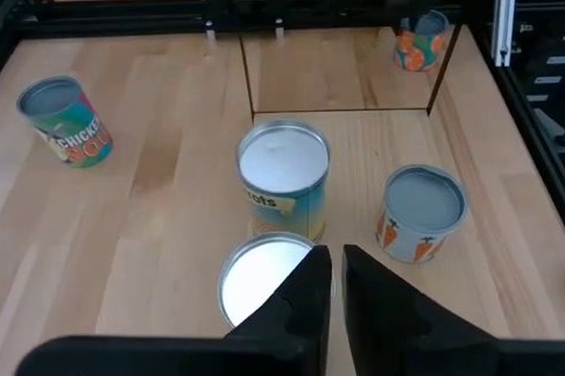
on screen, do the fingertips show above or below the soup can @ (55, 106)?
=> Below.
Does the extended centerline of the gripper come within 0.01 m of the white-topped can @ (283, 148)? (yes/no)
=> No.
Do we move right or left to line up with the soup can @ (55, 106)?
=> left
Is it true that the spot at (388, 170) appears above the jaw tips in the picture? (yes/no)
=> Yes.
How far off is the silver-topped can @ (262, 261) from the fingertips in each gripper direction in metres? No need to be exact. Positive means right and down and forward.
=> [-0.03, 0.06, 0.10]
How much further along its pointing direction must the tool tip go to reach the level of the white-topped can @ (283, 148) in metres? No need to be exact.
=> 0.18
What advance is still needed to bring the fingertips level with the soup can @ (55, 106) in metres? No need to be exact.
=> 0.31
